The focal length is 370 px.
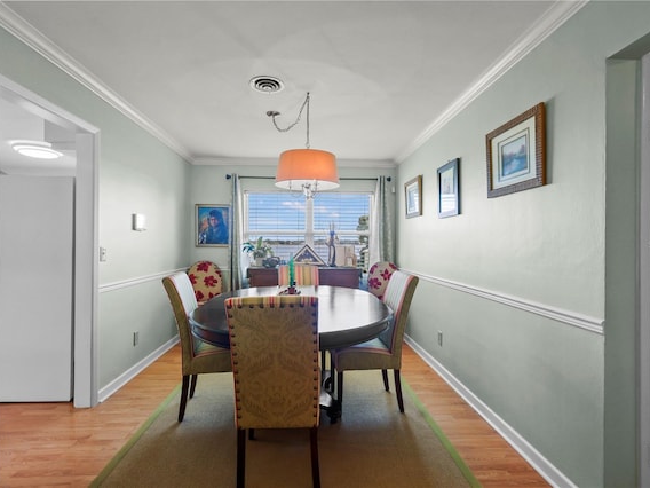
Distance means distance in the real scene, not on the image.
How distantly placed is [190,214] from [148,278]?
5.26ft

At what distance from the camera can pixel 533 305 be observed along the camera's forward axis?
207 centimetres

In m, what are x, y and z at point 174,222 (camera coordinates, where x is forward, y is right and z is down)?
(4.54, -1.88, -0.26)

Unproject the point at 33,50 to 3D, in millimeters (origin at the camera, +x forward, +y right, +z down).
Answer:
(2156, -1729, -1145)

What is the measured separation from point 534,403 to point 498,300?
650 millimetres

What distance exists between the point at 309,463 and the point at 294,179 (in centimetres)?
176

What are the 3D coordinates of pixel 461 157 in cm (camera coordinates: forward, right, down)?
(310, 116, -73)

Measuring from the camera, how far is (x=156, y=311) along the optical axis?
156 inches

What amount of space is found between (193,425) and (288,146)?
3163 mm

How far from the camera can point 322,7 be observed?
184 cm

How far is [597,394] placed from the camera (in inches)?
64.4

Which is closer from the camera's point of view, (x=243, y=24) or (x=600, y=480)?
(x=600, y=480)

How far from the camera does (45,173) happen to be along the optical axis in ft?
16.7

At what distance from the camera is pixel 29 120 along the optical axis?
3205 millimetres

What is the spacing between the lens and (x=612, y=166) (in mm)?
1588

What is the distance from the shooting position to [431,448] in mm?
2208

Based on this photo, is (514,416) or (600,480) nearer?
(600,480)

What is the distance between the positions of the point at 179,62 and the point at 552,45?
2215 mm

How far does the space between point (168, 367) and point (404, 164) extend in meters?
3.71

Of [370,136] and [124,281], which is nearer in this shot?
[124,281]

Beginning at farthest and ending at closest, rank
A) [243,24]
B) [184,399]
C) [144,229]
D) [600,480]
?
[144,229] → [184,399] → [243,24] → [600,480]

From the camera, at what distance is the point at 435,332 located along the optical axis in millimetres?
3677

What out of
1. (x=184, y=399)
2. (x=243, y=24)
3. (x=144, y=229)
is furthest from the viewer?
(x=144, y=229)
